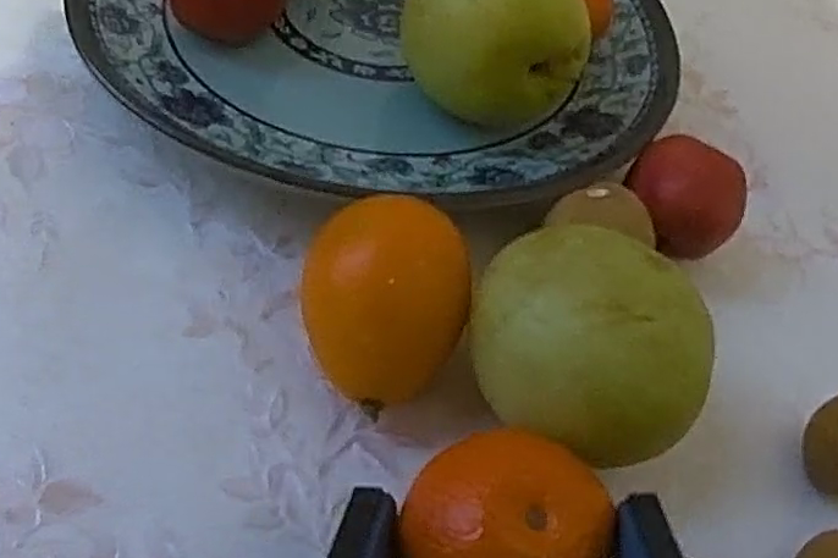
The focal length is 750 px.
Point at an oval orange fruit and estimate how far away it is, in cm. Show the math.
Location: (386, 299)
Endpoints: (386, 195), (386, 407)
Apparent span = 407 − 195 = 212 px
Real span ≈ 3.8 cm
Distance from the camera = focal length × real span ÷ apparent span = 750 × 3.8 ÷ 212 = 13.4 cm
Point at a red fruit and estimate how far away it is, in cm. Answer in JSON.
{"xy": [689, 195], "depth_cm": 16.8}
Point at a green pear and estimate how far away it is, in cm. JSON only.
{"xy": [496, 33], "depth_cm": 15.4}
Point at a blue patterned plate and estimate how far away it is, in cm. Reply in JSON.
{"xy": [139, 61], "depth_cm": 16.0}
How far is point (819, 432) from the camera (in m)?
0.157
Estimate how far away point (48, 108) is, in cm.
15.6
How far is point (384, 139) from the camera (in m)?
0.174
